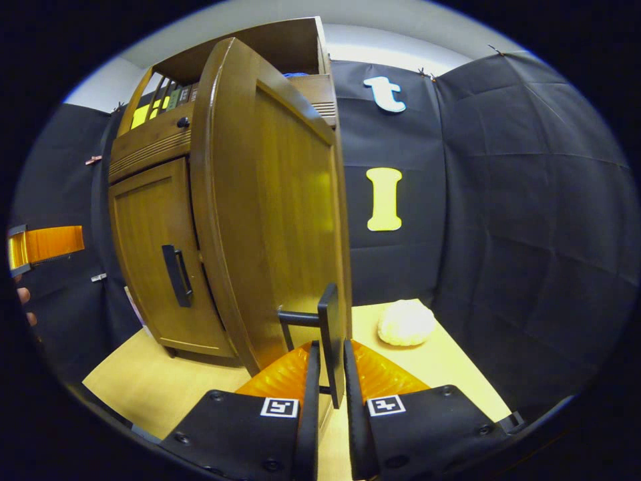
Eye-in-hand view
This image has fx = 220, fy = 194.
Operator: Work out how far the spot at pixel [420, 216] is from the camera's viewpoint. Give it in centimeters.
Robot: Somewhere near 99.0cm.
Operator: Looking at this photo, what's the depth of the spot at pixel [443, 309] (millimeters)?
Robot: I'd say 1043mm.
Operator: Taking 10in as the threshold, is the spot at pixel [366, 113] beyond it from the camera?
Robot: yes
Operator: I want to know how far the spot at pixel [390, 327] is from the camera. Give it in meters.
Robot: 0.569m or so.
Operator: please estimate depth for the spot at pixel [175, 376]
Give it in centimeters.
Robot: 40.9cm, roughly.
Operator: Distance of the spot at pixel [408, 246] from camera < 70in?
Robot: yes
